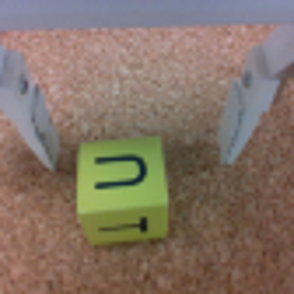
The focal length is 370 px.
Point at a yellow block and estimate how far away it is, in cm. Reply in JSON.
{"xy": [124, 190], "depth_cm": 14.5}
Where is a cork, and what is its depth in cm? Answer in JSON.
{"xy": [159, 54], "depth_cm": 24.2}
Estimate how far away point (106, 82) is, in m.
0.227
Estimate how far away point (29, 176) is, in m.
0.189
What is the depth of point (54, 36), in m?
0.248
